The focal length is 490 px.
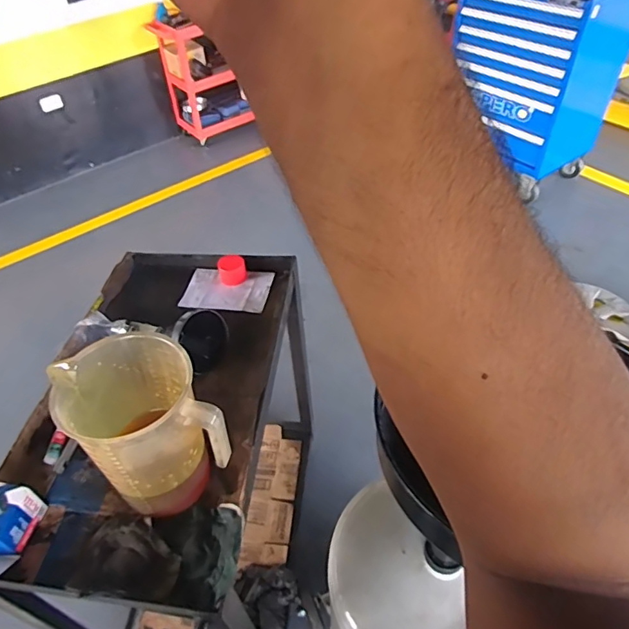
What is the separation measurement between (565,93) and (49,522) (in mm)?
2631

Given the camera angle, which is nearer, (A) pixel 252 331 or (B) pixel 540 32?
(A) pixel 252 331

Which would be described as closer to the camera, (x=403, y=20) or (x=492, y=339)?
(x=403, y=20)

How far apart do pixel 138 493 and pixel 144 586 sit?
15.5cm

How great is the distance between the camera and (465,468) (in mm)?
195

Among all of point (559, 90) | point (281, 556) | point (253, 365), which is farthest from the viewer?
point (559, 90)

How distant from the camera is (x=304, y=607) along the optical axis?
1.386 metres

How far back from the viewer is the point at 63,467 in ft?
2.910

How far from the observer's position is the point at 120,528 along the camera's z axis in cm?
79.0

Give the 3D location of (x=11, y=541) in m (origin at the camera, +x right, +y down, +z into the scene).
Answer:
(-0.502, 0.375, 0.769)

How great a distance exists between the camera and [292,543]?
1528 millimetres

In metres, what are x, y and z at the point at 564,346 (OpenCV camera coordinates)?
(0.083, 0.011, 0.172)

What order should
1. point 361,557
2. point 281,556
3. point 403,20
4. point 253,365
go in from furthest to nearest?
point 281,556, point 253,365, point 361,557, point 403,20

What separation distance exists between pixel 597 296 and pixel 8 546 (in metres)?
2.299

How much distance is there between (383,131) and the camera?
0.143 meters

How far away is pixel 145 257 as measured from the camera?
1305 mm

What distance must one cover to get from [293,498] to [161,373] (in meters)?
0.979

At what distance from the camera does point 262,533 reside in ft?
5.126

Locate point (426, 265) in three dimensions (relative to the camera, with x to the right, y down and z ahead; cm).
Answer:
(3.4, -1.5, 15.8)

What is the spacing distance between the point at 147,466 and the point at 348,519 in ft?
1.357

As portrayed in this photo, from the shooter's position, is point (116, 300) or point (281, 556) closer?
point (116, 300)

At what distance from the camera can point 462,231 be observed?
15.3 centimetres

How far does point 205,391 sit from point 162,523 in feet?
0.910
